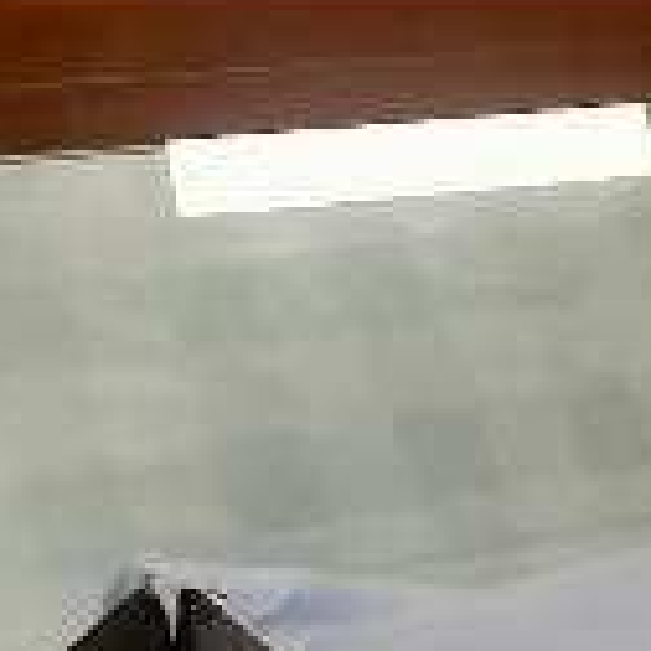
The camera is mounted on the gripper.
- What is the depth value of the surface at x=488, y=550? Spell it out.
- forty-nine centimetres
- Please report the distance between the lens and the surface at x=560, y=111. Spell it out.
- sixty-three centimetres
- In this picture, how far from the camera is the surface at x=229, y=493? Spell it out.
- forty-seven centimetres
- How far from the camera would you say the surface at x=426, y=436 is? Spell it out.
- fifty-one centimetres
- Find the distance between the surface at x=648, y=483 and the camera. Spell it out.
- fifty-three centimetres
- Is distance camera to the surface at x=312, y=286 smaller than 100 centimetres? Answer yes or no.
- yes
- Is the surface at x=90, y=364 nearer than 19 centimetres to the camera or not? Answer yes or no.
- no
